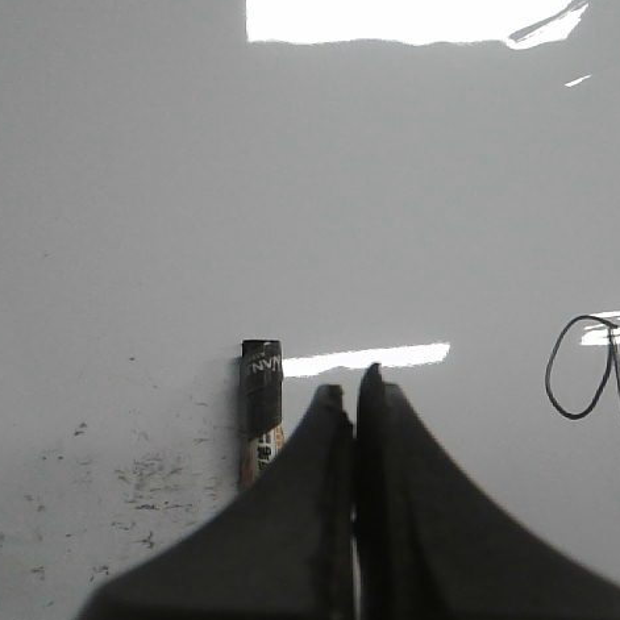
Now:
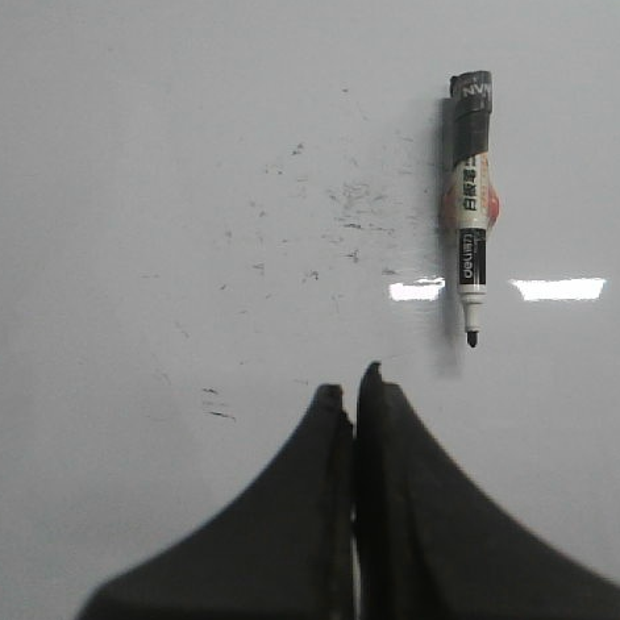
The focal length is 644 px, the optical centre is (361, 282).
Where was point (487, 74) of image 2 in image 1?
[277, 344]
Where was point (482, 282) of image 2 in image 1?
hidden
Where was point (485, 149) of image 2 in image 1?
[278, 422]
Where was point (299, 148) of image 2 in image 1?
[82, 426]
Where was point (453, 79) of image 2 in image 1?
[244, 346]
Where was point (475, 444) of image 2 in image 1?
out of view
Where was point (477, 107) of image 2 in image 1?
[267, 382]
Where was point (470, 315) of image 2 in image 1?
hidden
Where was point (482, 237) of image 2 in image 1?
hidden
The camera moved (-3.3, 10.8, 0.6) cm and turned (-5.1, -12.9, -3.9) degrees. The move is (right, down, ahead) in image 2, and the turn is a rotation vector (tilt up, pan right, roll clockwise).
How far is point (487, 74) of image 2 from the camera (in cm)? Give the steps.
In image 1: (277, 344)
Lens distortion: small
Without the rotation = (277, 344) rotated by (5.1, 12.9, 3.9) degrees = (421, 285)
Shift in y = 285 − 74 = 211 px
Pixels from centre = 285 − 282 = 3 px
Depth = (focal length × move down − pixels from centre × move ahead) / shift = (644 × 10.8 − 3 × 0.6) / 211 = (6955.2 − 1.8) / 211 = 6953.4 / 211 = 33.0 cm
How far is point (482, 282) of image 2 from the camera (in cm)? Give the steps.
In image 1: hidden, so can't triangulate
Depth by eye ≈ 31.9 cm
